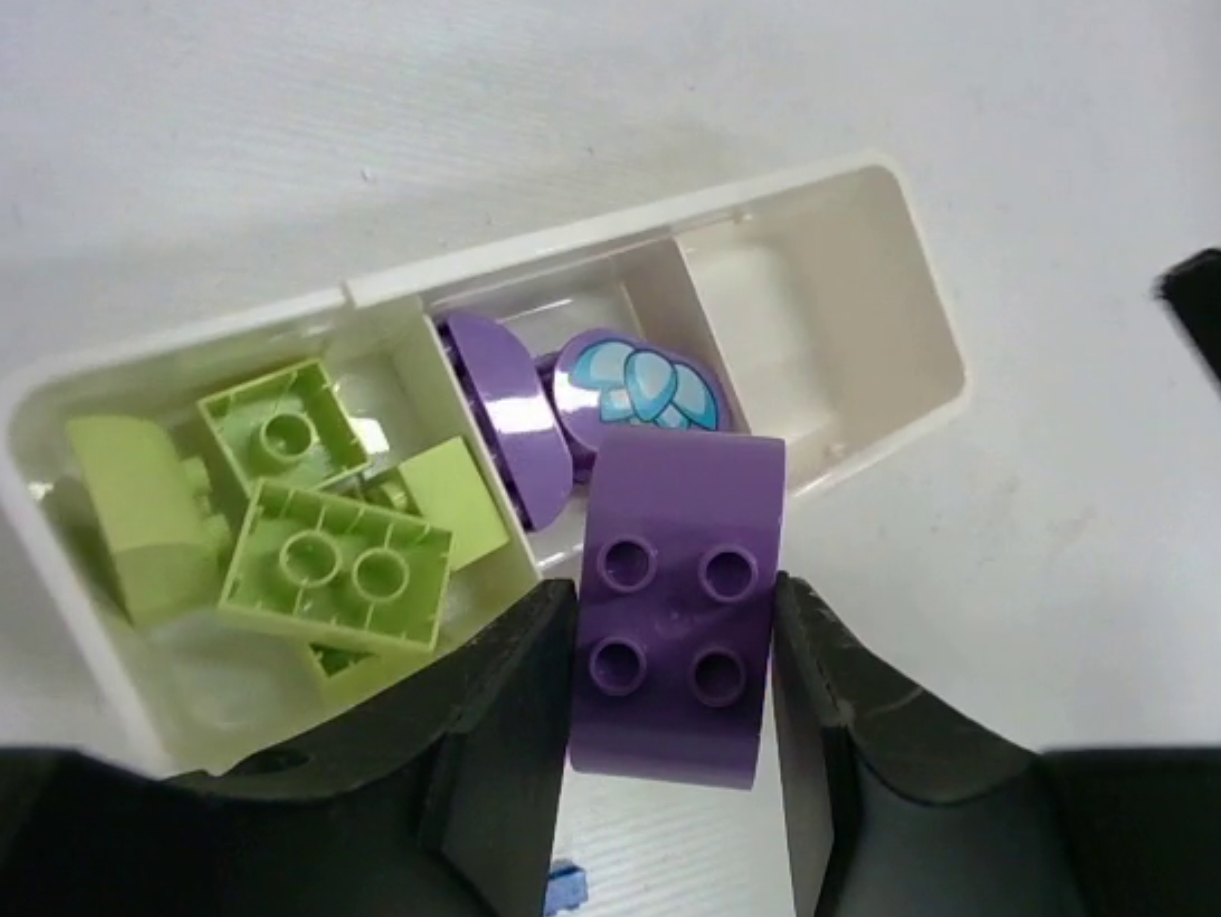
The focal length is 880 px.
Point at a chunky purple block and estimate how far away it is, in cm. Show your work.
Pixel: (683, 506)
Edges: (660, 778), (692, 435)
Size in the image = √((692 − 660)² + (778 − 435)²) = 344 px
True size ≈ 5.8 cm
Distance = focal length × true size ÷ size in the image = 880 × 5.8 ÷ 344 = 14.8 cm
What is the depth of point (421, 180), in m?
0.272
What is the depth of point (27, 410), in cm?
16.5
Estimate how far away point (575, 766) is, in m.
0.148
